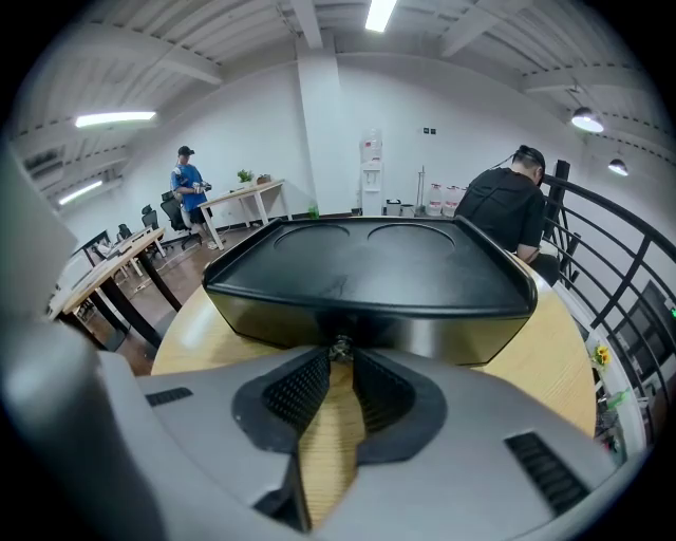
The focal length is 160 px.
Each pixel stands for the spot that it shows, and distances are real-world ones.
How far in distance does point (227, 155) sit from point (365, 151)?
93.63 inches

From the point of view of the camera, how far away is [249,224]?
9.410 feet

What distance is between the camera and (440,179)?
219.7 centimetres

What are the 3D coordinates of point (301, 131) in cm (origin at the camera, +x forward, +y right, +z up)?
(199.6, -56.7, 212.1)

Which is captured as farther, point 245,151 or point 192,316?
point 245,151

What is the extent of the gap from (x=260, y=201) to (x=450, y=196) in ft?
9.545

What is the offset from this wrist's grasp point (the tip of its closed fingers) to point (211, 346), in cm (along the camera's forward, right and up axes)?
(3.4, -13.4, -3.4)

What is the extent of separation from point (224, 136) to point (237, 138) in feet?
0.905

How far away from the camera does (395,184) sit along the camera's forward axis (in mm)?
2357

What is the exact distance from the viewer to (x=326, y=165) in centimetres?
214.3

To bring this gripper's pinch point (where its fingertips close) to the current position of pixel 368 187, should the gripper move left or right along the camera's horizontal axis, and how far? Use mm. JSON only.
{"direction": "right", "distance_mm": 451}

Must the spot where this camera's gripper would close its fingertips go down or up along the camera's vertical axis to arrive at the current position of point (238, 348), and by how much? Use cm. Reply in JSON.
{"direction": "down", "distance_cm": 3.1}

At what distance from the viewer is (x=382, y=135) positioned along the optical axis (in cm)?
195.7

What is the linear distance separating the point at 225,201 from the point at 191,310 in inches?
84.35

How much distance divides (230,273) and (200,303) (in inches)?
5.72

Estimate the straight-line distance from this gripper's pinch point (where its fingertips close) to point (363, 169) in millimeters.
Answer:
2478

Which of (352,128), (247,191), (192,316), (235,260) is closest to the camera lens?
(235,260)

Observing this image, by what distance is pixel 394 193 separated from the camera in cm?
244.0

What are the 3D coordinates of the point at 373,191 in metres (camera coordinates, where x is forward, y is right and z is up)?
(2.206, 0.524, 1.134)

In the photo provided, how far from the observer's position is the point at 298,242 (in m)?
0.151

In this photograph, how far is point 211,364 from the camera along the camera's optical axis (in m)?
0.129

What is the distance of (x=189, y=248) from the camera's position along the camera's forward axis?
247.3 centimetres

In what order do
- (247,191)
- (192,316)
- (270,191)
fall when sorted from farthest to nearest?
(270,191)
(247,191)
(192,316)

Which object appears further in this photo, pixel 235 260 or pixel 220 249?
pixel 220 249

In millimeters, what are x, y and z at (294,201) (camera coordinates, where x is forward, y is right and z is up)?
(2676, -786, 1197)

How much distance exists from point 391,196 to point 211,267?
2818mm

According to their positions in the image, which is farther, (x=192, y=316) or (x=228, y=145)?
(x=228, y=145)
